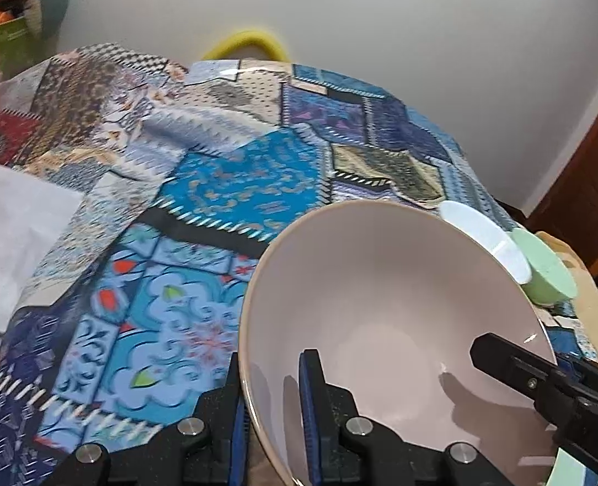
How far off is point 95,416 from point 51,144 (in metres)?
0.645

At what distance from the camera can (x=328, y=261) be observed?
149mm

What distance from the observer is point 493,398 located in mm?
142

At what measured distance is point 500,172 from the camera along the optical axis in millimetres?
1962

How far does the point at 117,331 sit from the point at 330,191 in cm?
30.4

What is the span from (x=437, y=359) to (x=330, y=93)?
0.728 meters

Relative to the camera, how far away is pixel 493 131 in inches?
68.22

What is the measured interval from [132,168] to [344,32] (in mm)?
1297

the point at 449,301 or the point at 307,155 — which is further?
the point at 307,155

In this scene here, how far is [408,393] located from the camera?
0.150 meters

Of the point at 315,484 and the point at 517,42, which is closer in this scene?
the point at 315,484

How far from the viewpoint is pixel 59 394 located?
6.03 inches

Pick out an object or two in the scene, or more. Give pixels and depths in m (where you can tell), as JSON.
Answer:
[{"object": "large pale pink bowl", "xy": [393, 317], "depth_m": 0.169}, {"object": "small mint green bowl", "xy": [548, 267], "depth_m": 0.442}, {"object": "white bowl", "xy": [487, 240]}, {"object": "patchwork cloth", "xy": [222, 196], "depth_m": 0.355}]

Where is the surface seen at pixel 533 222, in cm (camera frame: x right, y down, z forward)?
(172.4, -19.3, 206.3)

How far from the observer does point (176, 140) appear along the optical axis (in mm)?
501

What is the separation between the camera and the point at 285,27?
1.278 metres

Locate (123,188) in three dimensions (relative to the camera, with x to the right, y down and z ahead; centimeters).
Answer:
(-23.2, -7.7, 40.8)

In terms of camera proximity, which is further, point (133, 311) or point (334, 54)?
point (334, 54)
